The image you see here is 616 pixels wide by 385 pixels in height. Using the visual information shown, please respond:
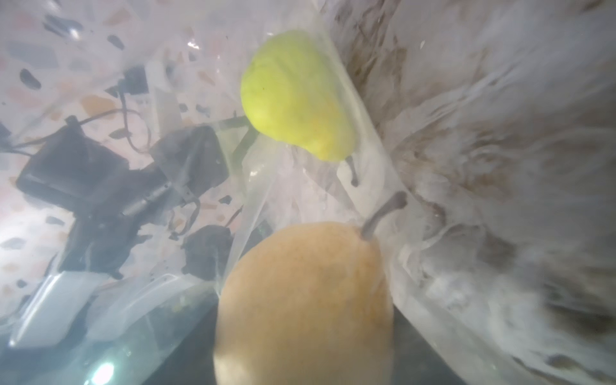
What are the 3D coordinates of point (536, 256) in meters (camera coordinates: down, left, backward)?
(0.024, -0.090, -0.083)

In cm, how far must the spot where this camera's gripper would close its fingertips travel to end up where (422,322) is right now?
9.1

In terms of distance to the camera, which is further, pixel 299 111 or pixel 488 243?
pixel 299 111

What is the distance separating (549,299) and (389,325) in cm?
6.8

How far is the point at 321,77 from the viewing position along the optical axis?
139mm

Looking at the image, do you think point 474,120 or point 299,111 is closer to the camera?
point 474,120

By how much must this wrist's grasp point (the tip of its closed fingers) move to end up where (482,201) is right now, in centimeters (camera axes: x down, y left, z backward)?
(-4.7, -7.9, -0.1)

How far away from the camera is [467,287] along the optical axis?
10.9 cm

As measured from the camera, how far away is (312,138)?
147 millimetres

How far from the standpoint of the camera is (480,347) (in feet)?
0.357

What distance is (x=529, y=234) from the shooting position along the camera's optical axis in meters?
0.084

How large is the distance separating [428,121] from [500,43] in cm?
3.6

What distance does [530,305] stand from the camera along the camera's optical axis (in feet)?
0.287

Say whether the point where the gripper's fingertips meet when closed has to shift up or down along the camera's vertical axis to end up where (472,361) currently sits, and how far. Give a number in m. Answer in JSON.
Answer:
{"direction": "down", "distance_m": 0.033}

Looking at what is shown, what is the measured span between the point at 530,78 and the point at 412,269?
4.12 inches

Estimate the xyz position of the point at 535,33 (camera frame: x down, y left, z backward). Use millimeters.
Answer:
(-50, -79, -73)

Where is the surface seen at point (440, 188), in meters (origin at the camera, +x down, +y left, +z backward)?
(-0.001, -0.071, -0.112)

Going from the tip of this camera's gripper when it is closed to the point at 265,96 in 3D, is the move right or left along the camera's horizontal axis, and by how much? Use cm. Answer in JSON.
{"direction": "left", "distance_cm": 2.5}

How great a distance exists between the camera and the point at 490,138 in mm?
89

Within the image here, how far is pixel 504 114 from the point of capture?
8.4cm

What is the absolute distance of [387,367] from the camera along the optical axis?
6.1 centimetres

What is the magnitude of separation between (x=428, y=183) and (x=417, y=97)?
4.3 centimetres

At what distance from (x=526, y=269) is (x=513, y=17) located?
0.089m

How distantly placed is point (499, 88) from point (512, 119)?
0.040 feet

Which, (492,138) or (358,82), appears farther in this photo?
(358,82)
